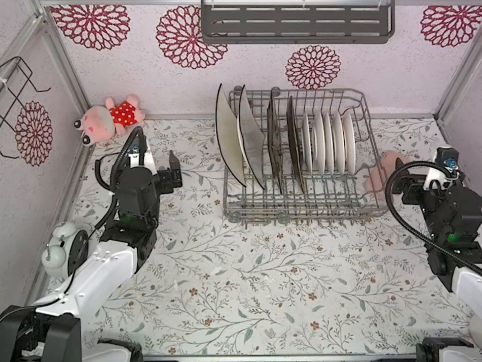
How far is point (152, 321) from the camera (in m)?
0.830
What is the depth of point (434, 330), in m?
0.819
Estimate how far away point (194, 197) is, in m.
1.042
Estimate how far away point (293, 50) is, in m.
1.098
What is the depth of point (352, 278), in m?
0.898
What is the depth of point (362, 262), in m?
0.922
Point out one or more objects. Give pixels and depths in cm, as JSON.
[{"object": "grey wire dish rack", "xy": [284, 163], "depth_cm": 109.7}, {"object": "pink pig plush toy", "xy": [99, 125], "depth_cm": 112.1}]
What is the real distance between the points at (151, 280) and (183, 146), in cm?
42.2
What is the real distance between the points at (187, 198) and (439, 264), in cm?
64.7
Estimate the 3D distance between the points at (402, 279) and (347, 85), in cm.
60.6
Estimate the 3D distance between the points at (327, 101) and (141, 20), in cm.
62.2
